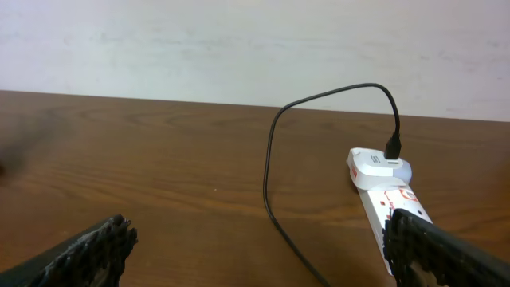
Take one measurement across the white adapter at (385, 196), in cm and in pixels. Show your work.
Real size ≈ 6.5 cm
Opposite edges: (363, 205), (408, 187)
Apparent size = √((408 − 363)² + (205 − 187)²) = 48 px
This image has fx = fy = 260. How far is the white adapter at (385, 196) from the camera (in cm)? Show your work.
Depth = focal length × real size / apparent size = 260 × 6.5 / 48 = 35.2 cm
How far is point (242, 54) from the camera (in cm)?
56.3
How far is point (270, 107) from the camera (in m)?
0.612
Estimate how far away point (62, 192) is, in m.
0.363
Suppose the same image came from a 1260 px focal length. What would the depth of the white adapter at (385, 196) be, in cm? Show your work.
Depth = focal length × real size / apparent size = 1260 × 6.5 / 48 = 170.6 cm
